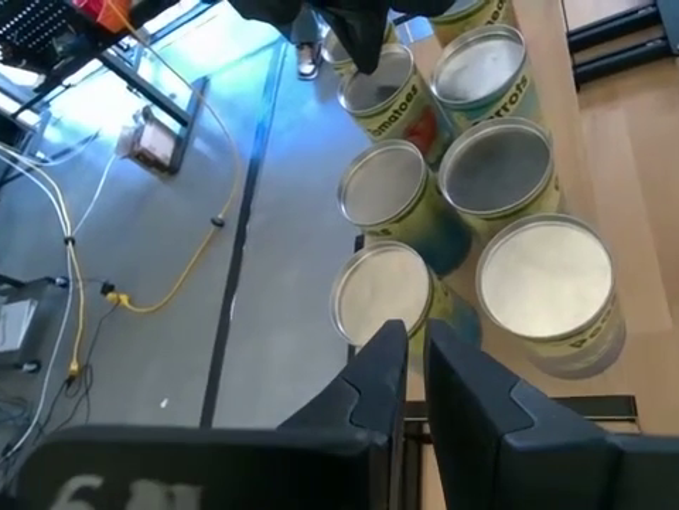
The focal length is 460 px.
If I put my fingers on the left side of the mid-table can at (500, 186), from the camera's view, are they between the mid-table can at (500, 186) and the blue-labelled can at (386, 288)?
(a) yes (b) no
a

If the robot grabbed the blue-and-green labelled can at (392, 204) when it meant to grab the mid-table can at (500, 186), did it err to the left or right?
(a) left (b) right
a

With image rows numbered from the top starting at zero, is the row number of the blue-labelled can at (386, 288) larger than that of the blue-and-green labelled can at (392, 204)?
(a) no (b) yes
b

